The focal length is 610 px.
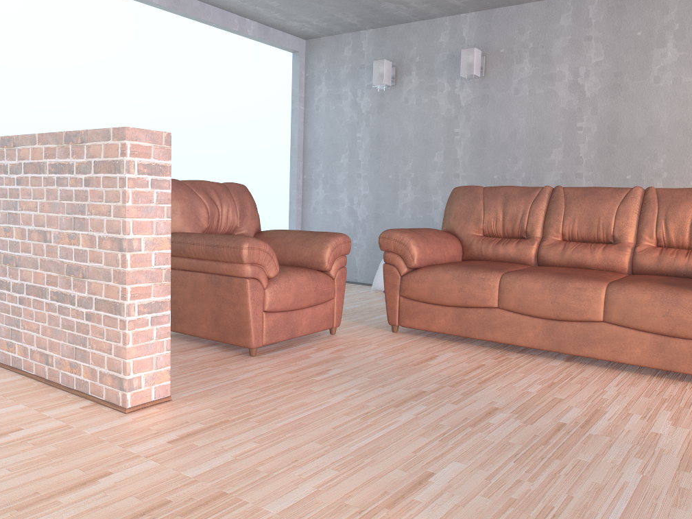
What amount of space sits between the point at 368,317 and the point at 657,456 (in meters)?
2.47

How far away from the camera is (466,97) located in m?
5.30

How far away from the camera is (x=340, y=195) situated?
6.15m

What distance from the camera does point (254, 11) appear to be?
5.40 metres

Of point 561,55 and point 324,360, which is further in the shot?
point 561,55

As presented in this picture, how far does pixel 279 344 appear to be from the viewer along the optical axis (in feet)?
11.3

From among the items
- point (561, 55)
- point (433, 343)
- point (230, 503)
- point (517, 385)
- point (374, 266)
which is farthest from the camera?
point (374, 266)

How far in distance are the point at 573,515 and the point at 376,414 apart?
880mm

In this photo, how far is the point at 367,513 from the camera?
159 cm

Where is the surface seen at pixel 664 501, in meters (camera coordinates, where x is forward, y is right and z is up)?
(1.71, 0.90, -0.68)

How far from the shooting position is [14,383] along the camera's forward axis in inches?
102

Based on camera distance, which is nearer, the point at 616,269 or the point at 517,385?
the point at 517,385

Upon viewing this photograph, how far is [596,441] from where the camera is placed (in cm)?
214

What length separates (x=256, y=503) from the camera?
1629 mm

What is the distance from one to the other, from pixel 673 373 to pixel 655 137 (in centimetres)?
211

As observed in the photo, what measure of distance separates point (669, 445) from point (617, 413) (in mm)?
325

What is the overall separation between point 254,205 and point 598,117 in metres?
2.73

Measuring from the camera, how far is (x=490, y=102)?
518cm

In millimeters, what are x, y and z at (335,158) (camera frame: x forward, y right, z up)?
(6156, -104, 1027)

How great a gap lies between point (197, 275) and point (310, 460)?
159cm

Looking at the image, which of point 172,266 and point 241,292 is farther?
point 172,266

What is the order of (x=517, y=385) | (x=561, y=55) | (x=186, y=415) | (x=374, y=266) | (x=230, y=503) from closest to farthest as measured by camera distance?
(x=230, y=503)
(x=186, y=415)
(x=517, y=385)
(x=561, y=55)
(x=374, y=266)

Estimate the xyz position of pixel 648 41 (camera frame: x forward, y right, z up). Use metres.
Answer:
(4.45, 2.21, 1.60)
